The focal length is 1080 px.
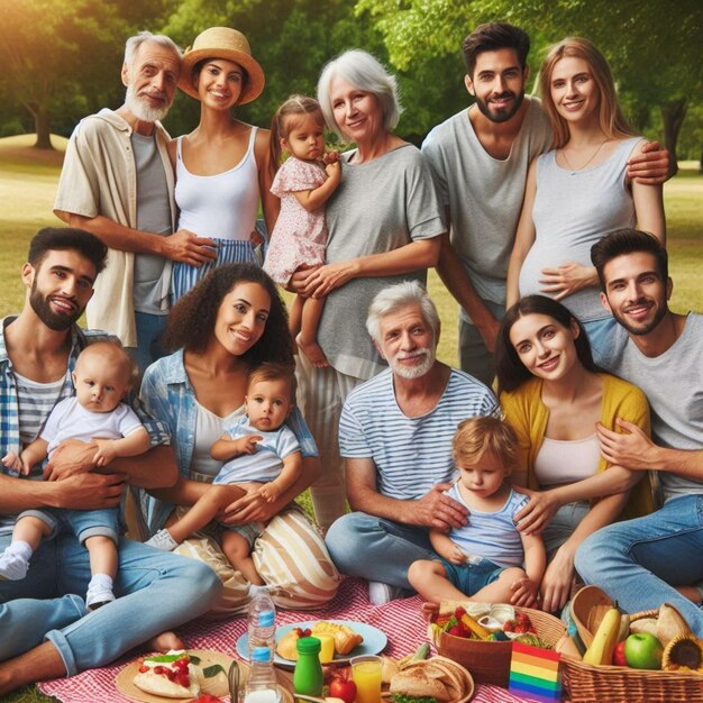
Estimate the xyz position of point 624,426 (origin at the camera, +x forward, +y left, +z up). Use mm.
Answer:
(4121, -1040, -284)

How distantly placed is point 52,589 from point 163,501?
0.57 meters

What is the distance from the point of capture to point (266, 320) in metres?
4.36

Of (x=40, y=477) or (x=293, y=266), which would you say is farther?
(x=293, y=266)

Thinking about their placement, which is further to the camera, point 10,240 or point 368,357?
point 10,240

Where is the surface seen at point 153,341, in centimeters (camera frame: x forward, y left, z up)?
(483, 88, 4)

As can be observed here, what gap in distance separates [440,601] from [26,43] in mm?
23006

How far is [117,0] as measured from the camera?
2483 centimetres

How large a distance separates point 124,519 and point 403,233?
1.63 meters

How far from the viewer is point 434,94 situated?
2373cm

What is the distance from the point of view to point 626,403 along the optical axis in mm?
4164

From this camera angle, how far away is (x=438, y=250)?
4.58 metres

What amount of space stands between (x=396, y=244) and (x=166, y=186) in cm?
105

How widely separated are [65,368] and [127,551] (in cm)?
70

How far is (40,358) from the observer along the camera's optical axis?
3951 millimetres

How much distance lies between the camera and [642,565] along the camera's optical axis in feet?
12.9

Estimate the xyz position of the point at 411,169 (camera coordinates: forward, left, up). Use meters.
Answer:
(4.47, -0.25, 0.75)

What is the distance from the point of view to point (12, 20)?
24.1m

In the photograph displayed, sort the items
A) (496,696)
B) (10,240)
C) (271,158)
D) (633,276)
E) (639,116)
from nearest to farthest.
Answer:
(496,696) < (633,276) < (271,158) < (10,240) < (639,116)

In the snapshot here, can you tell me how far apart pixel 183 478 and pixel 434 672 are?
1.33 metres

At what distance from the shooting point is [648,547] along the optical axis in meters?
3.95

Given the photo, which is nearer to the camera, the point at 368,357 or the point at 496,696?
the point at 496,696

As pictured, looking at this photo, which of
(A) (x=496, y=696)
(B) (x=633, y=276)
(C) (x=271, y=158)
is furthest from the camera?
(C) (x=271, y=158)
